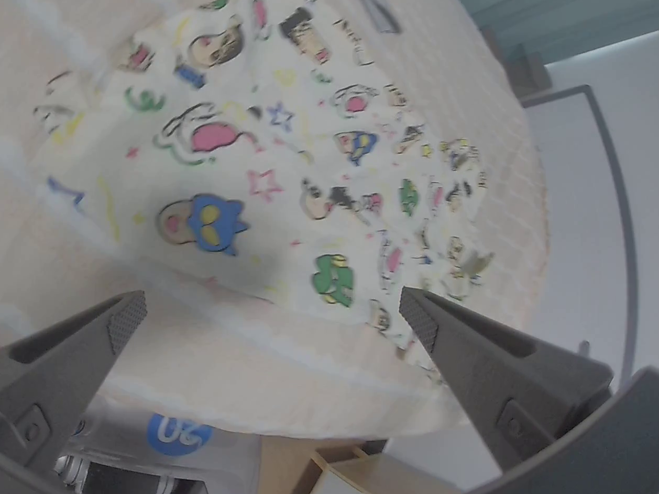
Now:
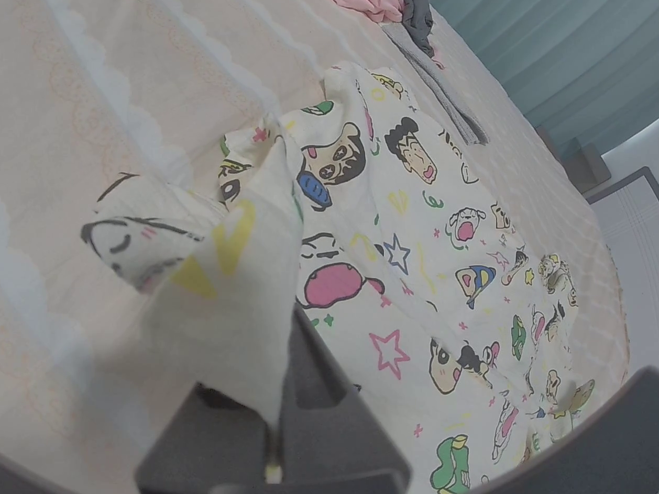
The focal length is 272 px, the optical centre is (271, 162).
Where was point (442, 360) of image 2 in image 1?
[314, 195]
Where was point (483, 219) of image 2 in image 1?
[376, 96]
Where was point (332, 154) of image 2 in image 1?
[222, 41]
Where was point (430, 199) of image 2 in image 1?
[319, 76]
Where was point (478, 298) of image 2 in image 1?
[363, 158]
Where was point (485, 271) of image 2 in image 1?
[365, 135]
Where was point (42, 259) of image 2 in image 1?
[19, 139]
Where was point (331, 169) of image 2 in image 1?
[218, 53]
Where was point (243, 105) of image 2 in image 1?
[147, 9]
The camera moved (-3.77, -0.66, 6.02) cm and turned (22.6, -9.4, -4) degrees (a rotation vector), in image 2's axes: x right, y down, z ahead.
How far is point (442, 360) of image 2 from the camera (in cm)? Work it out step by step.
Same point in image 1: (314, 195)
Lens distortion: too large to triangulate
Estimated depth ≈ 11.2 cm
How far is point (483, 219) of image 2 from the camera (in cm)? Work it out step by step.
Same point in image 1: (376, 96)
Lens distortion: too large to triangulate
Estimated depth ≈ 22.2 cm
